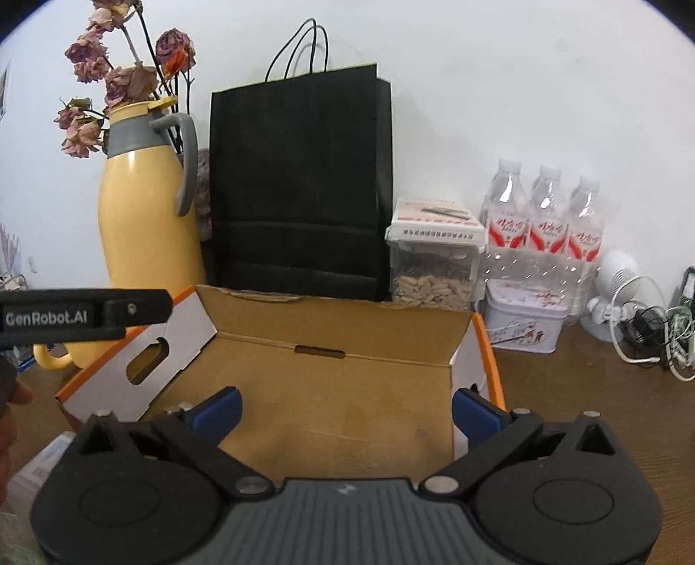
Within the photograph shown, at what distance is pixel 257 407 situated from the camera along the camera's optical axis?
11.45 inches

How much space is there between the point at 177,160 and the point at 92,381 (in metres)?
0.286

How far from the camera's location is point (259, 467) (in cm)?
23.1

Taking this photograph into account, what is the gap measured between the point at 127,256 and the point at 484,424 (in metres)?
0.401

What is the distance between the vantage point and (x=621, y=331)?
38.4 cm

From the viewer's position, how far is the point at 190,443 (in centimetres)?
7.1

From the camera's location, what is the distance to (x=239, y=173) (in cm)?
40.3

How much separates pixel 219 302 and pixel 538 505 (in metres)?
0.379

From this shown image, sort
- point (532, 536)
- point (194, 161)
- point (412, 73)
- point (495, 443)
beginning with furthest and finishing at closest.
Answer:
1. point (412, 73)
2. point (194, 161)
3. point (495, 443)
4. point (532, 536)

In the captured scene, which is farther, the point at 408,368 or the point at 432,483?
the point at 408,368

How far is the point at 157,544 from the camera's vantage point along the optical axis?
1.39 inches

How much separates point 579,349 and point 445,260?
23.6 centimetres

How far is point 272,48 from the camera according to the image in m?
0.389

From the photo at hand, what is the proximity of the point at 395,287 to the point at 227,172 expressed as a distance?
0.935 feet

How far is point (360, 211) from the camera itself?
372 millimetres

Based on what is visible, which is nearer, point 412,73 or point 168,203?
point 168,203

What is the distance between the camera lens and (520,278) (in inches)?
16.14

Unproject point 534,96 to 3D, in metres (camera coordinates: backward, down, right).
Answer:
(-0.328, -0.311, 0.267)

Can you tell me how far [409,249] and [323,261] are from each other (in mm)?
121

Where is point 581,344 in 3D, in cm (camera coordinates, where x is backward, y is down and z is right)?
(-37.5, 4.5, 33.6)

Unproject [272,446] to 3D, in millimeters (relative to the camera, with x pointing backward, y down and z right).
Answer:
(-252, 112, -64)

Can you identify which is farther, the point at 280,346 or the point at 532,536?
the point at 280,346

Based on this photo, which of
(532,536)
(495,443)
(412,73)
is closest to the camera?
(532,536)
